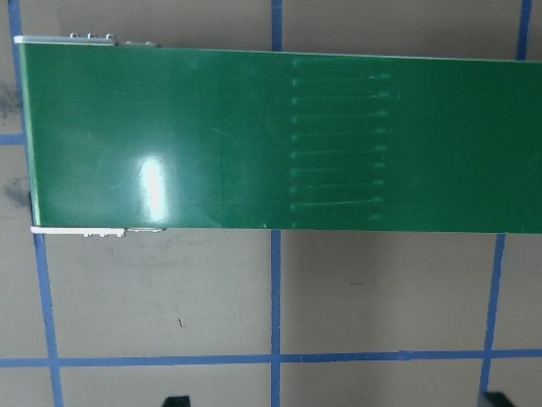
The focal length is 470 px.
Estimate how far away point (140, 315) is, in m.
0.502
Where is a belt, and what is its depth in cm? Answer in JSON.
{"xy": [311, 139], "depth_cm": 40.5}
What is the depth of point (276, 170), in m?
0.409
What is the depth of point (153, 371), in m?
0.517
